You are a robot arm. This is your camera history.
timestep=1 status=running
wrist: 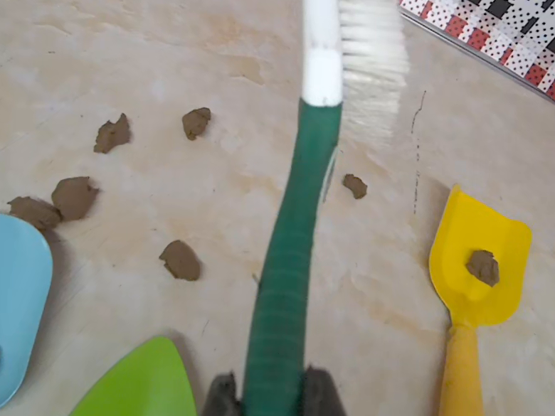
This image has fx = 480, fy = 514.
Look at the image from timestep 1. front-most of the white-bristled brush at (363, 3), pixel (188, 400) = The white-bristled brush at (363, 3).
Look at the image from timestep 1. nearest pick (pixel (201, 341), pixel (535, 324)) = Pixel (201, 341).
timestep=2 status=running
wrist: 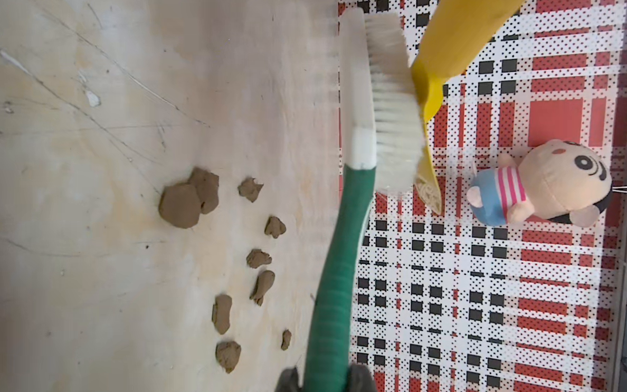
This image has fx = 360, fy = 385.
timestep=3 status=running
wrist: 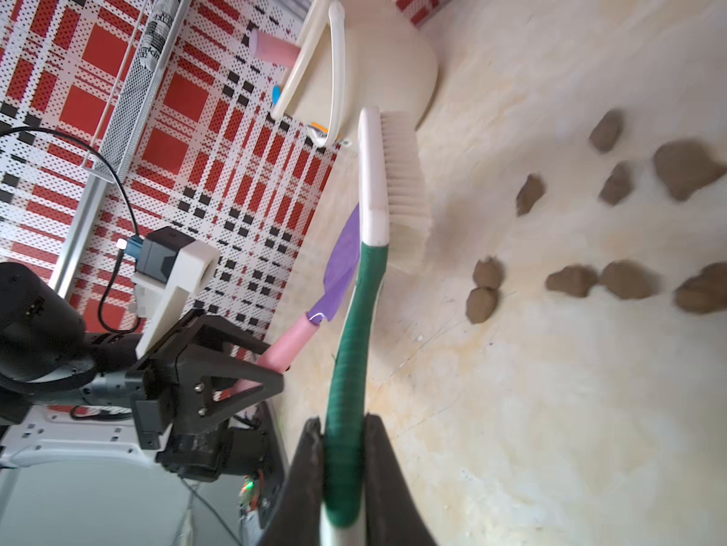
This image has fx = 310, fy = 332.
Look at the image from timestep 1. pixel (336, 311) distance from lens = 0.31 m.
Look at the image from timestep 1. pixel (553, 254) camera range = 0.40 m.
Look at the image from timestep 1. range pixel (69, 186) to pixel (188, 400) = 0.13 m.
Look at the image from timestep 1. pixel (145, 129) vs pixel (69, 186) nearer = Pixel (69, 186).
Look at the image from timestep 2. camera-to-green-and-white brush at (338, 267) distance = 0.10 m.
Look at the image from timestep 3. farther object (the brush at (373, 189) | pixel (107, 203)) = Pixel (107, 203).
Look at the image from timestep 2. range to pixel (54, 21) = 0.15 m.
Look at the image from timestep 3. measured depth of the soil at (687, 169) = 0.18 m.
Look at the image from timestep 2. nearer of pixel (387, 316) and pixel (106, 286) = Pixel (106, 286).
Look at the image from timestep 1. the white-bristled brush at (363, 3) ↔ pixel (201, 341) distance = 0.20 m.
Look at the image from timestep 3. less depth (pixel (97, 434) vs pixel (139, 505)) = Pixel (97, 434).
